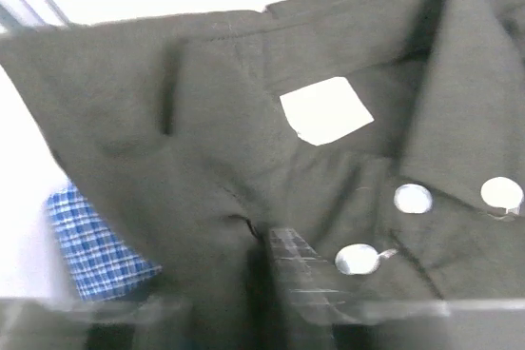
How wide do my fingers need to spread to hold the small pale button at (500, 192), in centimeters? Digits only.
1.7
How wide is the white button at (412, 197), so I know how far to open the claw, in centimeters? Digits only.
1.6
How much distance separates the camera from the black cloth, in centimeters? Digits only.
17.3
